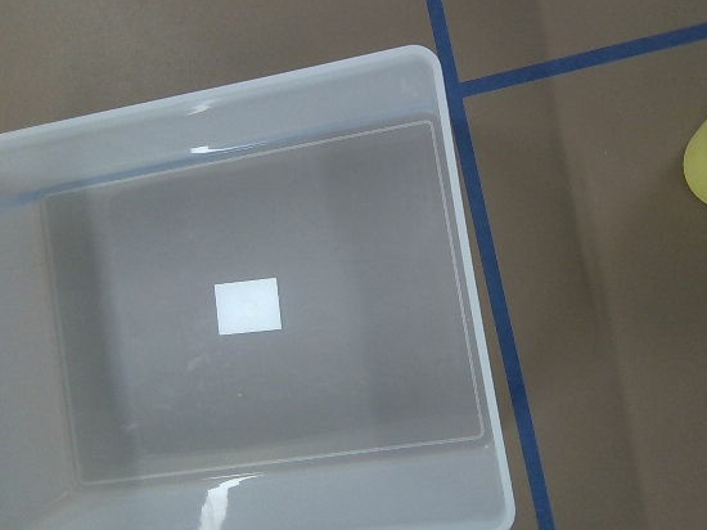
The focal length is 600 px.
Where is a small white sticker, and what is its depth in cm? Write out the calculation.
Location: (247, 304)
Edges: (217, 309), (277, 303)
Size in the image = sqrt((277 - 217)**2 + (309 - 303)**2) = 60 px
Physical size ~ 4.3 cm
Distance = focal length * physical size / size in the image = 600 * 4.3 / 60 = 43.0 cm
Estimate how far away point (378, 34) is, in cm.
39.9
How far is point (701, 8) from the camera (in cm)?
37.2
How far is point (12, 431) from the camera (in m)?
0.39
